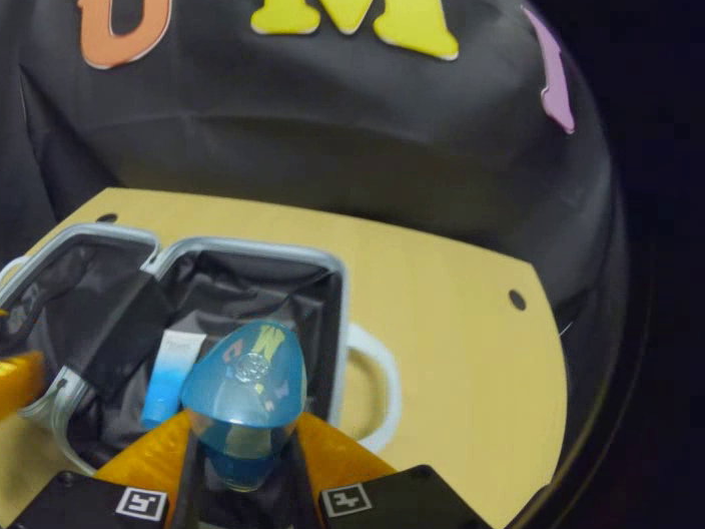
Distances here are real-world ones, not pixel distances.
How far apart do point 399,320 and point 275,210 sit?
34.9 centimetres

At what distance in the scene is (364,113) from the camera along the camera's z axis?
489mm

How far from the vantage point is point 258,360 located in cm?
9.2

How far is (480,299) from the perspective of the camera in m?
0.480

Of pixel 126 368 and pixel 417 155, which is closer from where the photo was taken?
pixel 126 368

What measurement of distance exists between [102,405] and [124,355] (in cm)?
6.8

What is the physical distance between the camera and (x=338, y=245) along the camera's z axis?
1.754ft

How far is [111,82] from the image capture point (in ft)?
1.442

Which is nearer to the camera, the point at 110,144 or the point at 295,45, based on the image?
the point at 295,45

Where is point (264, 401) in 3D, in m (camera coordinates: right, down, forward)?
(-0.023, 0.046, 0.083)

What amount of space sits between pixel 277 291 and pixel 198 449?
31.9 centimetres

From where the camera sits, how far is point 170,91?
46.8 cm

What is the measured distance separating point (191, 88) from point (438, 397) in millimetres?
696

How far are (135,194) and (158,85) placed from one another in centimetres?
31.0

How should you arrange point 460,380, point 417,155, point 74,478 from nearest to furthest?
point 74,478 → point 460,380 → point 417,155

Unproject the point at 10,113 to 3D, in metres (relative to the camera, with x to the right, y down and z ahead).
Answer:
(-0.899, -0.526, 0.379)

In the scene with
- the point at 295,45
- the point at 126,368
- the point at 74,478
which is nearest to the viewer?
the point at 74,478

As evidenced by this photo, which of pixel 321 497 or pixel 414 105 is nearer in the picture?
pixel 321 497

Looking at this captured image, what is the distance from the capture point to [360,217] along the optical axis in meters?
0.641

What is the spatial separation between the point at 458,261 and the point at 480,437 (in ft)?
1.119

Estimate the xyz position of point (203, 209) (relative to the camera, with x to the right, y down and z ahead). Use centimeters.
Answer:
(-29.5, -12.8, 57.8)

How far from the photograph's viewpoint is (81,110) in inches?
18.88

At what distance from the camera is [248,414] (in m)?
0.078
